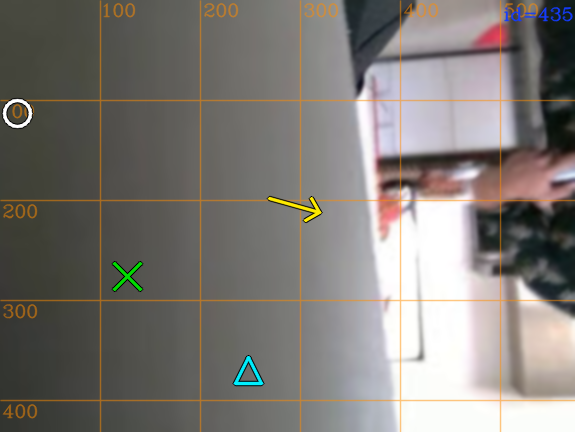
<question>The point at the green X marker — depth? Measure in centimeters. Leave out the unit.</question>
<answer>4.2</answer>
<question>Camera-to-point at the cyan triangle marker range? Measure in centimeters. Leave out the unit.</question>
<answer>4.4</answer>
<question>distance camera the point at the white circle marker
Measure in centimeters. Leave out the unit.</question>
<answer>4.5</answer>
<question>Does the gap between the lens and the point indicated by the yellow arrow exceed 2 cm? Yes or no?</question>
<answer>yes</answer>
